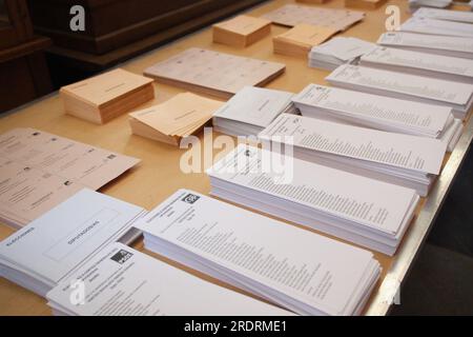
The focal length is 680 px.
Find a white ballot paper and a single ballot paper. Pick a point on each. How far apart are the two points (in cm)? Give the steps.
White ballot paper: pixel (262, 255), depth ≈ 72.1 cm
Single ballot paper: pixel (145, 291), depth ≈ 69.0 cm
Offset across the image ≈ 12.4 cm
Depth offset = 72.1 − 69.0 = 3.1 cm
Straight-line distance = √(offset across the image² + depth offset²) = √(12.4² + 3.1²) = 12.8 cm
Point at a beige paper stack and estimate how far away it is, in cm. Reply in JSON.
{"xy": [173, 118], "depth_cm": 101.7}
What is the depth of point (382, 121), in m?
0.949
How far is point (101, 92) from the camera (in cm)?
107.9
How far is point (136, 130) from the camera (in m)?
1.021
